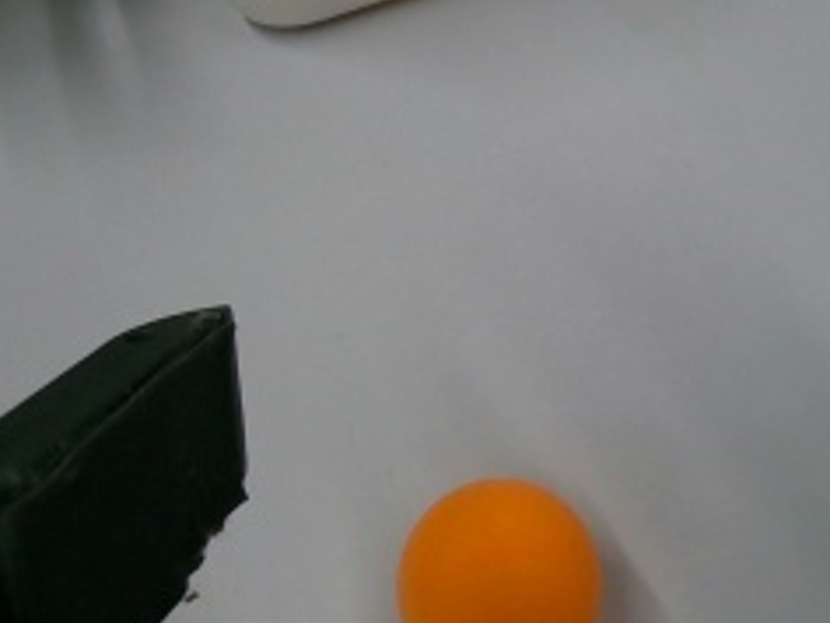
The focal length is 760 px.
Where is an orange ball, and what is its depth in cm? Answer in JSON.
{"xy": [502, 572], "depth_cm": 13.6}
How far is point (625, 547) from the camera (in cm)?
17.2
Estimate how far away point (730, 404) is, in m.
0.194
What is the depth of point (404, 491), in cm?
18.5
